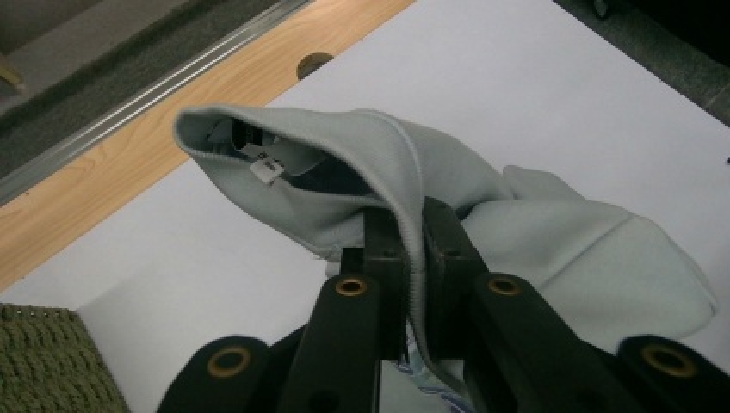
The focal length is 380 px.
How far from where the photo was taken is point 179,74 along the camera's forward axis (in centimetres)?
112.0

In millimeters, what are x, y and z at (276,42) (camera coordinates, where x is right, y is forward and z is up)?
(-104, 437, 193)

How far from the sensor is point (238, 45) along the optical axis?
1.144 m

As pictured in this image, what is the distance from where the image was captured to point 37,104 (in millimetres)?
1110

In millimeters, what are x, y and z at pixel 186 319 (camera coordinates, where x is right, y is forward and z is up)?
(-152, 316, -96)

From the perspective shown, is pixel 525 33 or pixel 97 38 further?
pixel 97 38

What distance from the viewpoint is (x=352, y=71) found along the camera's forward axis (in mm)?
394

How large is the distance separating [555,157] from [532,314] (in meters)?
0.334

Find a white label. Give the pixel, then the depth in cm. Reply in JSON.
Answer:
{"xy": [262, 169], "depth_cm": 10.9}

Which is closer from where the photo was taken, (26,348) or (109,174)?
(26,348)

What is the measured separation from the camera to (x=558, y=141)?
0.359 meters

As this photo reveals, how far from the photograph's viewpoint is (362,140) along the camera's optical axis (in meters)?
0.095

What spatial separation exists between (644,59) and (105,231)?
1.386 m

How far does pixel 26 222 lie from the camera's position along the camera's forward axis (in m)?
0.369

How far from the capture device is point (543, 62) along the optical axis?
39.0 cm

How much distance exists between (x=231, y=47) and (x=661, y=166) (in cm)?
114.6

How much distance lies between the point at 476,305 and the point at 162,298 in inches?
12.82

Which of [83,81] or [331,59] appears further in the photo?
[83,81]
